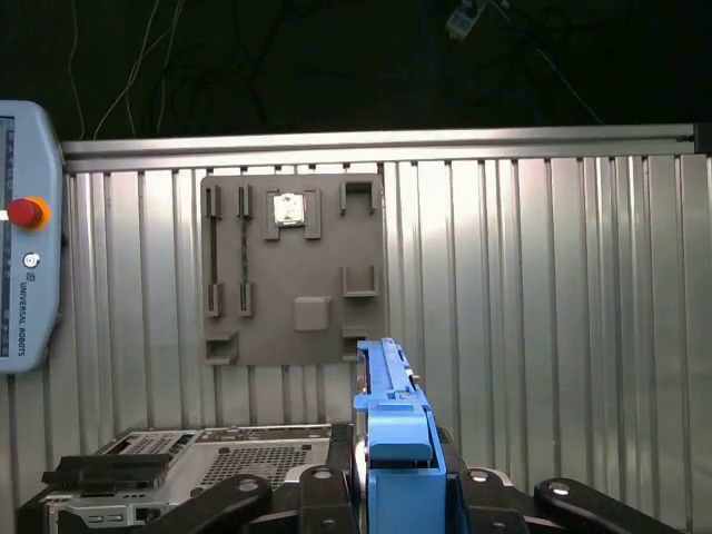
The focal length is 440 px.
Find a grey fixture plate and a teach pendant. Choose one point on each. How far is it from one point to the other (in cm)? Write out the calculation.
Grey fixture plate: at (292, 267), depth ≈ 50.6 cm
Teach pendant: at (22, 234), depth ≈ 46.9 cm
Gap in the image plane ≈ 28.9 cm
Depth gap = 50.6 − 46.9 = 3.7 cm
Total distance = √(gap in the image plane² + depth gap²) = √(28.9² + 3.7²) = 29.1 cm
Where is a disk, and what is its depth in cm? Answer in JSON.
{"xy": [389, 428], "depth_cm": 12.3}
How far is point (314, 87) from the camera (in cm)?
134.3
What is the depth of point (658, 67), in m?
1.382
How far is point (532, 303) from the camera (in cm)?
52.5
